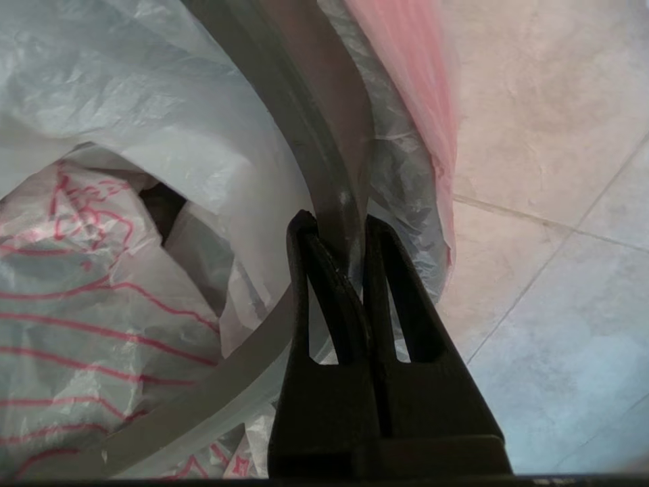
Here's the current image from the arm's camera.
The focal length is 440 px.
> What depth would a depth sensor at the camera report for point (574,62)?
344 mm
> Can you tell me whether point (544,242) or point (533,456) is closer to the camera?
point (544,242)
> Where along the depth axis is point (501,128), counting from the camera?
374 mm
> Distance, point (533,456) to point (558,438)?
63 mm
